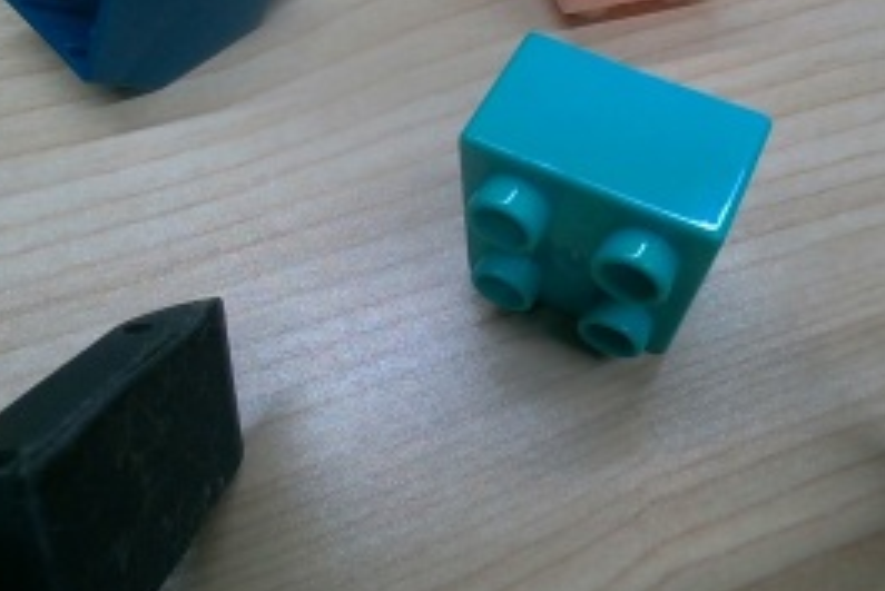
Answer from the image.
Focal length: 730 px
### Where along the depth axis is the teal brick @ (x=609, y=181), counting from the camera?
8.0 cm

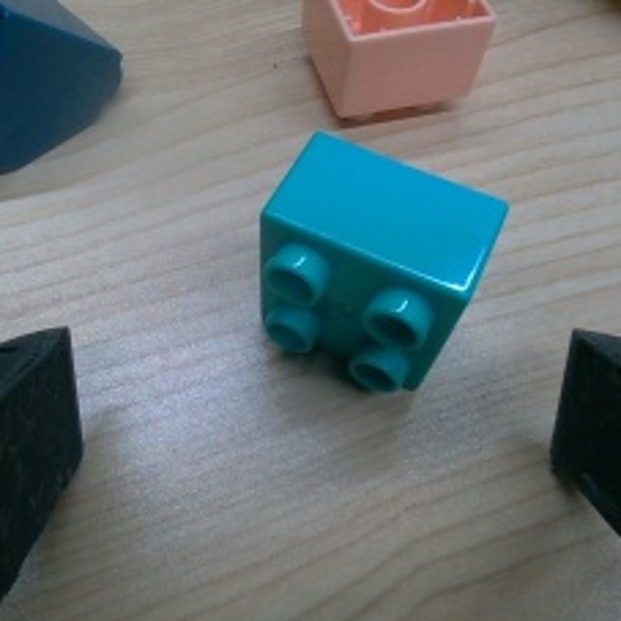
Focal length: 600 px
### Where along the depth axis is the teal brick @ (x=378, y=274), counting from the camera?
8.4 cm

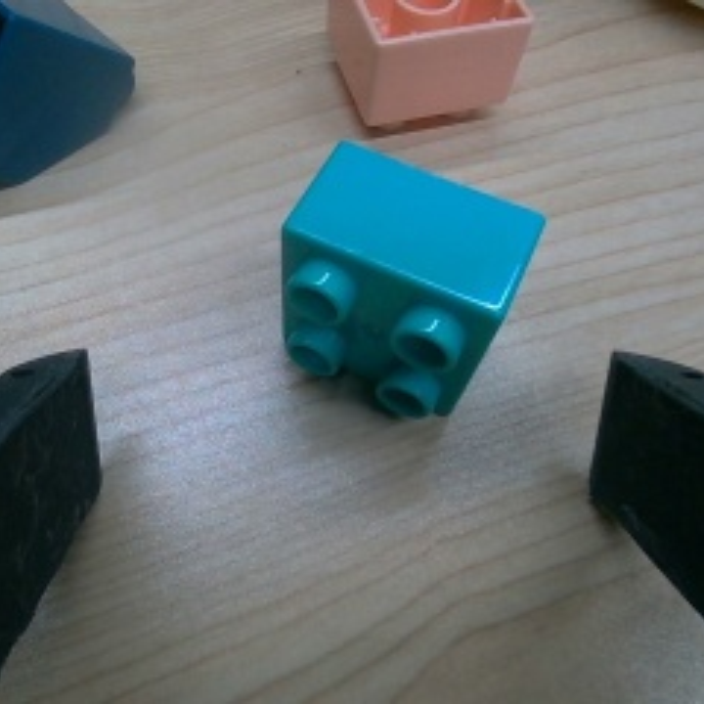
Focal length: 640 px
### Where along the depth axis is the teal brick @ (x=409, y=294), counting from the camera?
8.5 cm

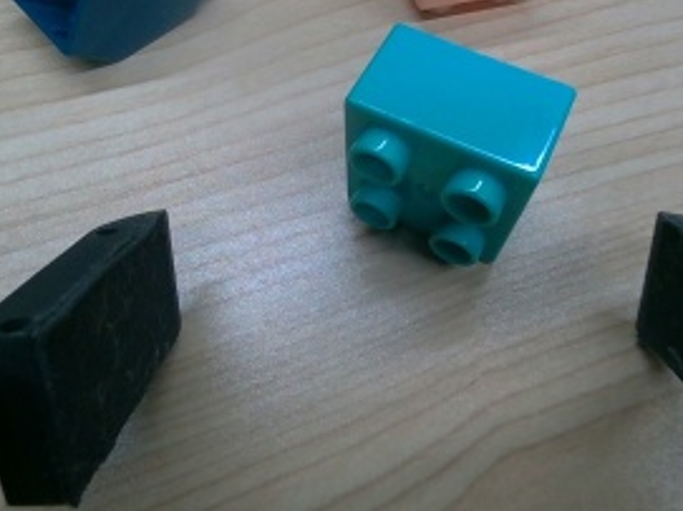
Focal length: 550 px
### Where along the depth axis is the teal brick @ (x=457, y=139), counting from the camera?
8.1 cm

